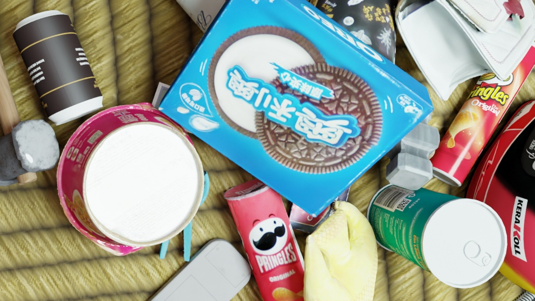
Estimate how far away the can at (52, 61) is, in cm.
59.7
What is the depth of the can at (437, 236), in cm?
60.8
